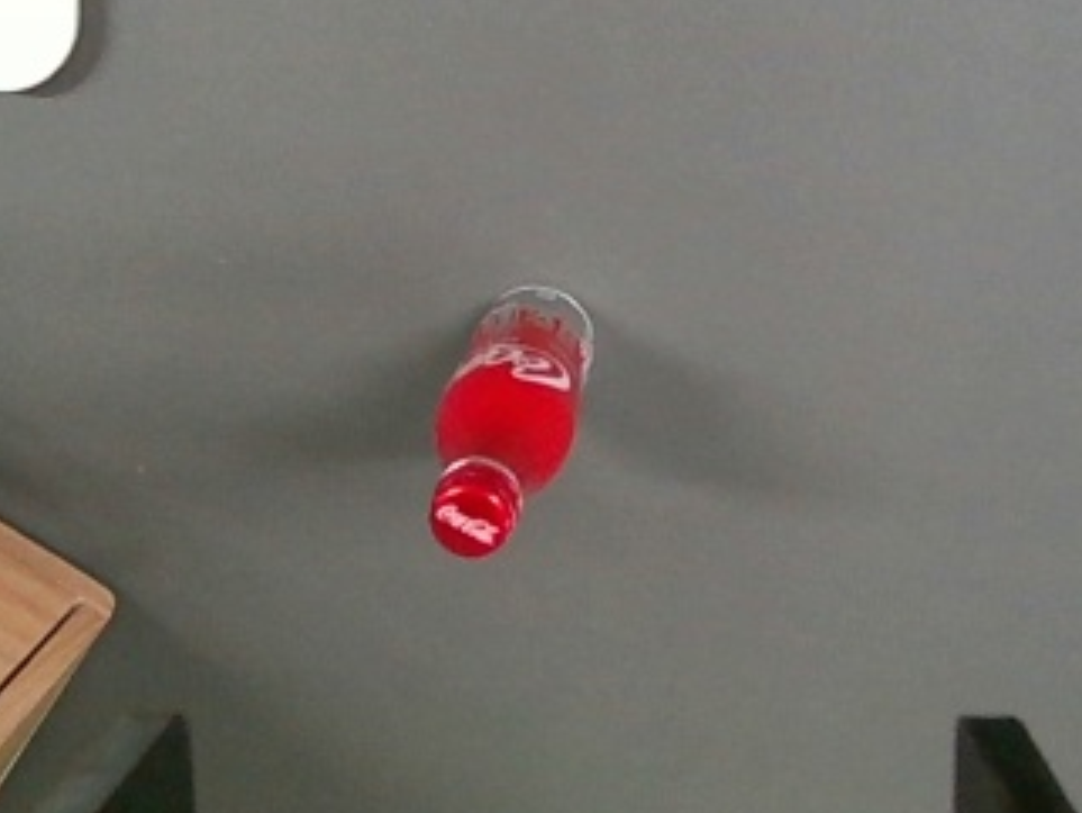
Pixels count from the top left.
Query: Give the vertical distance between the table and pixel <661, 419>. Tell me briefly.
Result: It's 0 inches up.
